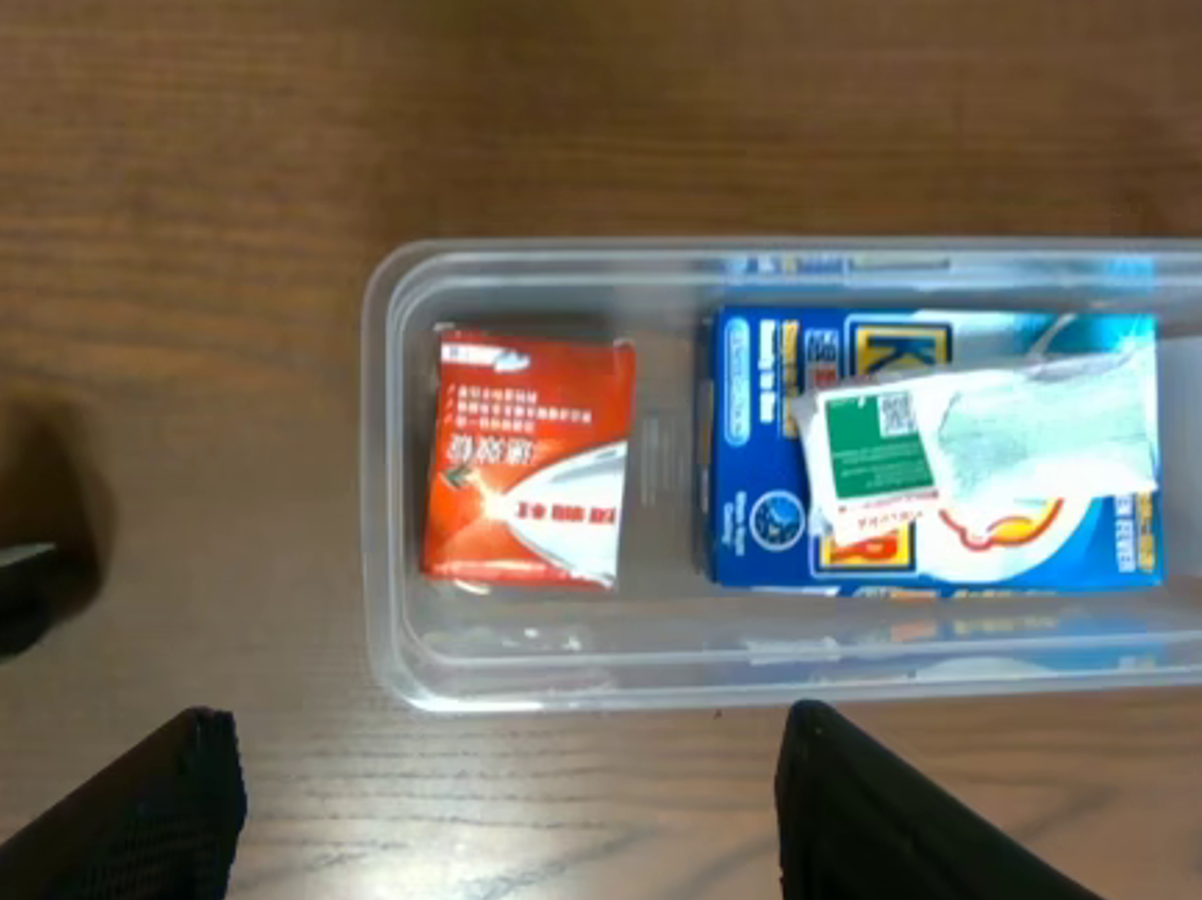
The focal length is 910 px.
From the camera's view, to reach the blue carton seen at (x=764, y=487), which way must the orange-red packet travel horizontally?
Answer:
right
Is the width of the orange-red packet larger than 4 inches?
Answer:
no
